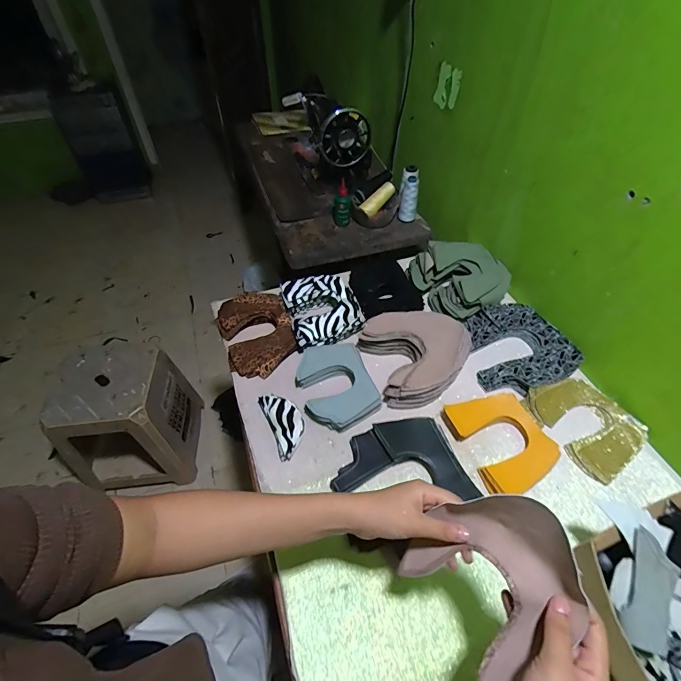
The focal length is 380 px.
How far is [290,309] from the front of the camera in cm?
75.6

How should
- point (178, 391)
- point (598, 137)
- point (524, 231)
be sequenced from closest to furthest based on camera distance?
point (598, 137) → point (524, 231) → point (178, 391)

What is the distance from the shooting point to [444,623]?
17.73 inches

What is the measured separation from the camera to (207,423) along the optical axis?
1413 mm

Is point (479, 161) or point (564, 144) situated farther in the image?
point (479, 161)

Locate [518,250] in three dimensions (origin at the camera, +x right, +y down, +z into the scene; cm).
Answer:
(35.9, -18.1, 76.0)

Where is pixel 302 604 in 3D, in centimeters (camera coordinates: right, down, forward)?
(-4.7, 32.7, 46.6)

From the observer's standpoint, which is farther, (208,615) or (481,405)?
(481,405)

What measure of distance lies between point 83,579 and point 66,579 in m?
0.016

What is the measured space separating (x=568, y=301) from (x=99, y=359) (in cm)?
119.2

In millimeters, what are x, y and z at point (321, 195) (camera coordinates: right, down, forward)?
(-53, -394, 1020)

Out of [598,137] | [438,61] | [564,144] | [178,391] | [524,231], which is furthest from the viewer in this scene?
[178,391]

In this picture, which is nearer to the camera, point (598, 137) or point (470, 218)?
point (598, 137)

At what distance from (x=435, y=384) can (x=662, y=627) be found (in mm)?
364

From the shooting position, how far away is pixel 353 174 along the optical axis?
39.46 inches

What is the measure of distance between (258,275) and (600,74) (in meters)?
1.444

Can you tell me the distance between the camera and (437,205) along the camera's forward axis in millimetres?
1001

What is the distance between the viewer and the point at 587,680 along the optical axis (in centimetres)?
26.7

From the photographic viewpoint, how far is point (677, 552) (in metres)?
0.422

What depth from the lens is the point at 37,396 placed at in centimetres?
147.5

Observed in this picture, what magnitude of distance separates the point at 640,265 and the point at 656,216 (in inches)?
2.73

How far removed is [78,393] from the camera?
1.054 meters

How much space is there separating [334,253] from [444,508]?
680 millimetres
